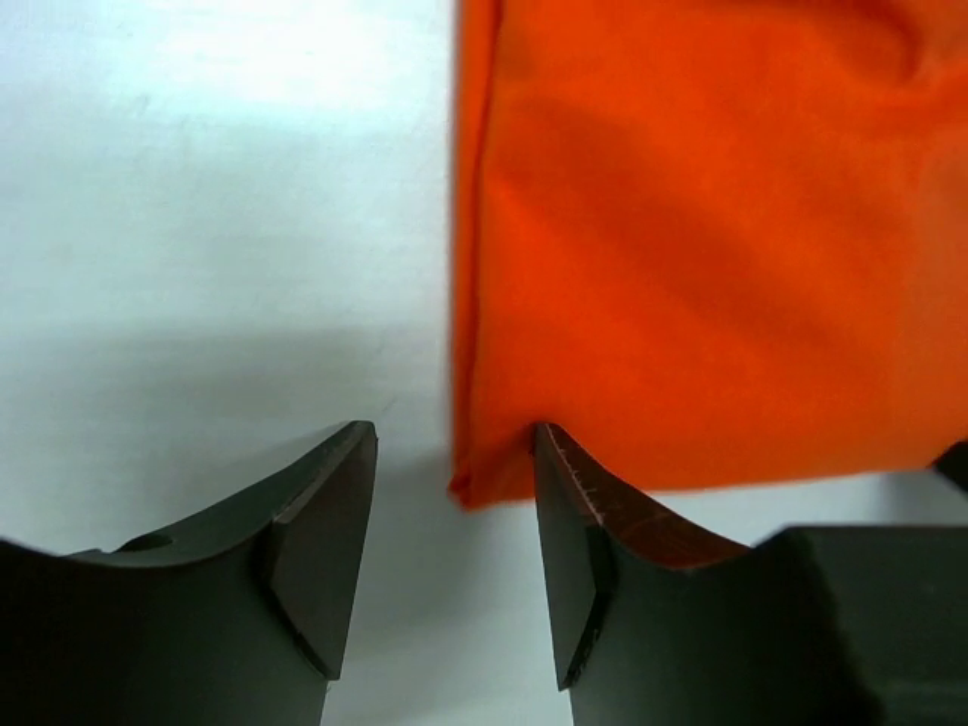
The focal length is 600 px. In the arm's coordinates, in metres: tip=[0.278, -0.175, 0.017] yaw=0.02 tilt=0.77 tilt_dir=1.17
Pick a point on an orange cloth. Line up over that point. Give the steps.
Orange cloth: pixel (711, 271)
Going straight down, the gripper lands at: (445, 430)
Gap right in the picture ≈ 0.074 m
Gap up in the picture ≈ 0.040 m
Picture right, in the arm's axes = (cos(yaw), sin(yaw)) = (cos(0.02), sin(0.02)) = (1.000, 0.020)
Picture up, in the arm's axes = (-sin(yaw), cos(yaw)) = (-0.020, 1.000)
Move = gap right × picture right + gap up × picture up = 0.074 × (1.000, 0.020) + 0.040 × (-0.020, 1.000) = (0.073, 0.041) m
Target = tip + move = (0.278, -0.175) + (0.073, 0.041) = (0.351, -0.134) m
Length of the move = √(0.073² + 0.041²) = 0.084 m
Lined up already (within 0.02 m)? 0.084 ≥ 0.02, so no
